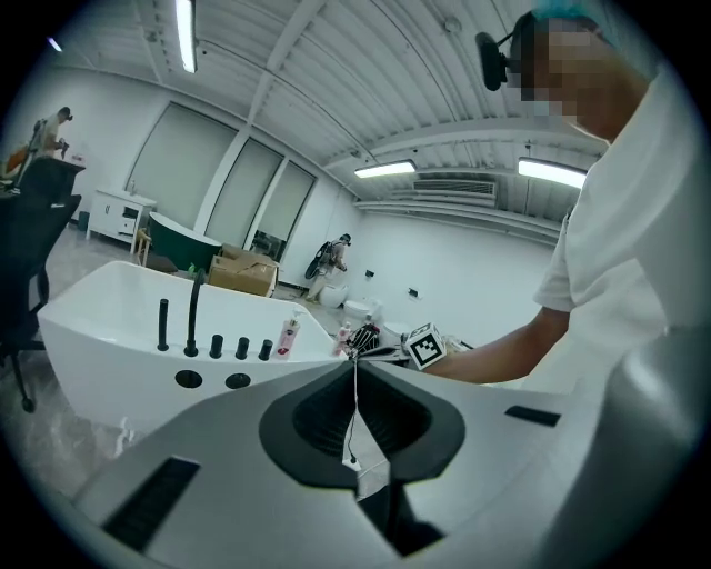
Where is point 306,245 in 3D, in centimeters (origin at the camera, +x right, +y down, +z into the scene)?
(-109.5, -85.9, 364.9)

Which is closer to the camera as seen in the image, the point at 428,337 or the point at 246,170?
the point at 428,337

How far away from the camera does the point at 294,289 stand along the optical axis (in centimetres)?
358.4

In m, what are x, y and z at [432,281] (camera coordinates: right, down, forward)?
(1.343, -0.022, 2.727)

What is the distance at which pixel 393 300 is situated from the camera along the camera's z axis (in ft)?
10.448

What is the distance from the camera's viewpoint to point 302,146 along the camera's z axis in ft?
8.577

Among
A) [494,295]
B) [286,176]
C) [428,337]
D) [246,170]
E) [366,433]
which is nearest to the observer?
[428,337]

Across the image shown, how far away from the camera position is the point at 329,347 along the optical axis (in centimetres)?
94.4

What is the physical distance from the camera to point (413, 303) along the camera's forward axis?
9.475ft

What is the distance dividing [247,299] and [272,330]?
38.4 centimetres

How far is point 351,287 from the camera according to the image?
4.065 metres

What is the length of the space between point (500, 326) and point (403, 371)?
2743mm

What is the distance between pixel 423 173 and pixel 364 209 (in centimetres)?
216.9

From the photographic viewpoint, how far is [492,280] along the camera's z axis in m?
2.061

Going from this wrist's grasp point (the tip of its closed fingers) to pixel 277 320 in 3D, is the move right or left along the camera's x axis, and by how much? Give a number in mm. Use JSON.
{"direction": "left", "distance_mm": 504}

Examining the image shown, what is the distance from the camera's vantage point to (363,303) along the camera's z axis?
3291 millimetres

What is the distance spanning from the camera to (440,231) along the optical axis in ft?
9.093

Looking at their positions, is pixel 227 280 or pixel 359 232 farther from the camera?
pixel 359 232

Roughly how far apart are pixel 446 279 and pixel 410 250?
0.915 metres

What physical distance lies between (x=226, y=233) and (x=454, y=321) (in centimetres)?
426.1

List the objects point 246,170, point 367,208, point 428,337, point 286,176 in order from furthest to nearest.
point 367,208 > point 286,176 > point 246,170 > point 428,337

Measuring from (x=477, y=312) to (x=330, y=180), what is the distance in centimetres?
394.5

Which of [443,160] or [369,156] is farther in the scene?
[369,156]

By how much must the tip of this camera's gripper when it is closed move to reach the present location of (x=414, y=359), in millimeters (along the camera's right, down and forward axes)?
(115, 103, 204)

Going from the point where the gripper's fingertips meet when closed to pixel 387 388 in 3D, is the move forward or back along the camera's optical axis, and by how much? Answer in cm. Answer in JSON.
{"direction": "back", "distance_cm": 3.4}

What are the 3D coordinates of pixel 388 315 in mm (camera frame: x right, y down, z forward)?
(657, 628, 3202)

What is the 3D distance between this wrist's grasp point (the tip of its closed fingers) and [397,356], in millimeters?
279
